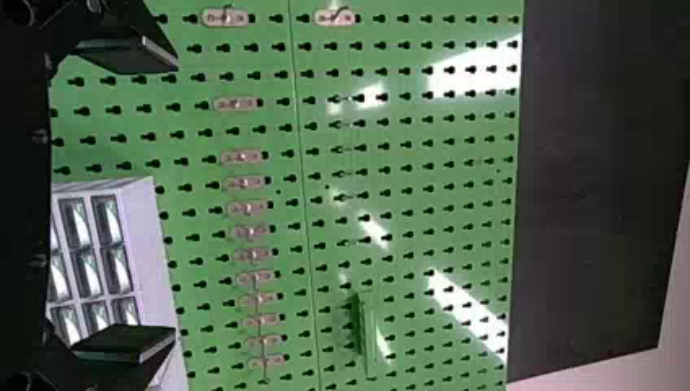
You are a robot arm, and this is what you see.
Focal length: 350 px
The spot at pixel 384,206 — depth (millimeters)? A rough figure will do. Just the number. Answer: 755
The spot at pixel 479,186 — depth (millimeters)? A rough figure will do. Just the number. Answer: 794
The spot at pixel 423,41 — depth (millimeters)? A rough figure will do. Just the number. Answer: 702
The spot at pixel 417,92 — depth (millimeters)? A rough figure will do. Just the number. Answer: 721
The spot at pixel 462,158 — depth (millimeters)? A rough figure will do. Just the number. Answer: 772
